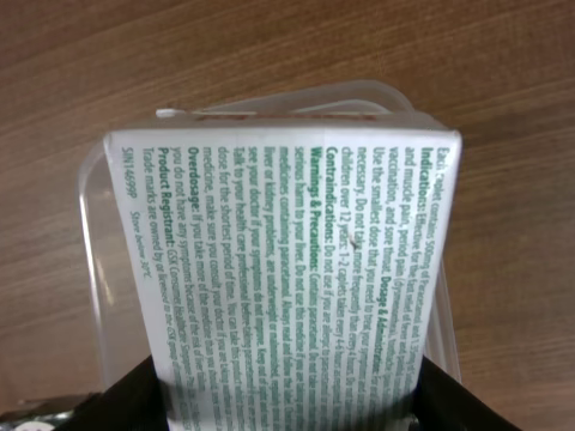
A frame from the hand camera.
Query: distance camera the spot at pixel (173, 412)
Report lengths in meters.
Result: The spot at pixel (173, 412) sits about 0.076 meters away.
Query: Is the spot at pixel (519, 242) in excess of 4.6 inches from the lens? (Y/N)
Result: Y
